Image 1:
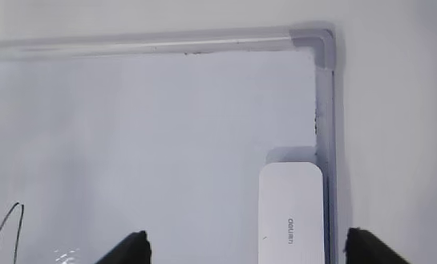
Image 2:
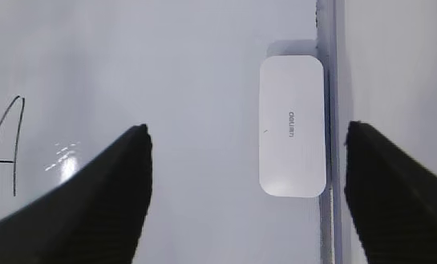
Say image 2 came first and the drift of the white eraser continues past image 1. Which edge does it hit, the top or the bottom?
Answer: the bottom
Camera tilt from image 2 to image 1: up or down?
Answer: up
